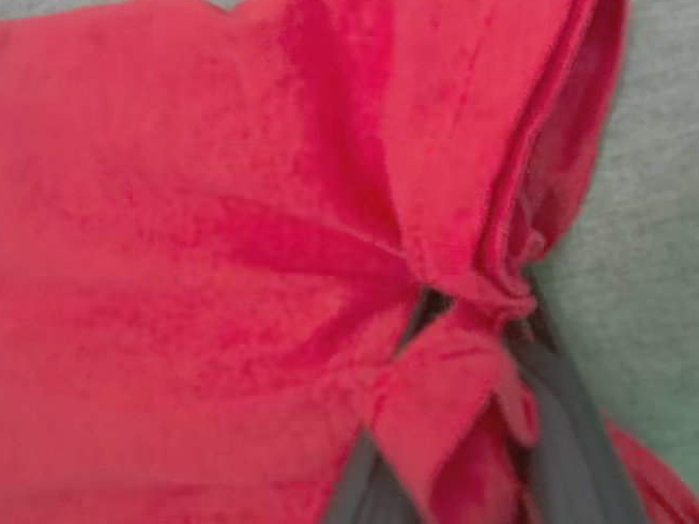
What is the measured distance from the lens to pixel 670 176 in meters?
0.081

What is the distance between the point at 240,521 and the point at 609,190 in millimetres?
95

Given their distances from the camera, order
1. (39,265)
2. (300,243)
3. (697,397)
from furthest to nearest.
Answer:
(39,265), (300,243), (697,397)

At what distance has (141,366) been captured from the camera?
119 mm

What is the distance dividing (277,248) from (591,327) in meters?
0.060

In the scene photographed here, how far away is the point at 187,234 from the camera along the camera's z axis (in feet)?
0.371

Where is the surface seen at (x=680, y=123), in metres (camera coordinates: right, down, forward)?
(0.057, -0.024, 0.080)

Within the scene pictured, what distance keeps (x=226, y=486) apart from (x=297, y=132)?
0.070 meters

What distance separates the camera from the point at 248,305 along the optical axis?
109mm

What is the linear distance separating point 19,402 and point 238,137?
3.00 inches

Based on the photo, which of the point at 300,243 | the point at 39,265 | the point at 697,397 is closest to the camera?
the point at 697,397

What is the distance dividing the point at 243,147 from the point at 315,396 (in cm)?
4.8

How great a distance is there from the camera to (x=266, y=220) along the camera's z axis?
0.104 m

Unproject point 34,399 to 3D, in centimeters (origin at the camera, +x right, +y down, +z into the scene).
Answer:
(-6.5, 2.9, 12.7)

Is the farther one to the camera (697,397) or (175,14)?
(175,14)

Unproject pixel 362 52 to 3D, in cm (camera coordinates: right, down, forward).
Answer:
(0.2, -3.8, 9.7)

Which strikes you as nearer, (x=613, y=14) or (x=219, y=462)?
(x=613, y=14)

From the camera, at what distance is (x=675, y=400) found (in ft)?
0.263

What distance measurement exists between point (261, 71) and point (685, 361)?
0.091 metres

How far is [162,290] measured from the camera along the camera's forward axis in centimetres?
11.7

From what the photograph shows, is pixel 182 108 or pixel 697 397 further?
pixel 182 108

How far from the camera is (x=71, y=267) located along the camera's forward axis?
123mm

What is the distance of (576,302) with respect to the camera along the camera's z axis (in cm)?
8.7
